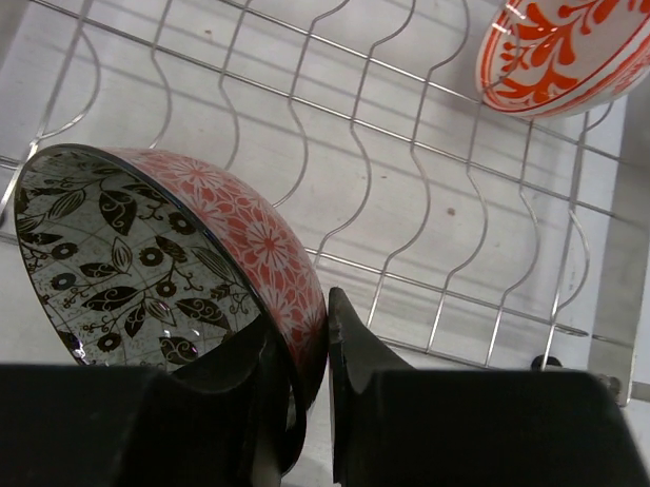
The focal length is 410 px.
| greater camera distance (pixel (212, 88), pixel (136, 205)) | Pixel (212, 88). |
| pixel (237, 119) depth (from camera) | 0.27 m. |
| straight-line distance pixel (280, 307) to pixel (212, 88) | 0.22 m. |
| viewer distance to pixel (280, 307) | 0.10 m. |
| pixel (213, 302) z distance from camera | 0.17 m. |
| depth at pixel (331, 468) | 0.26 m. |
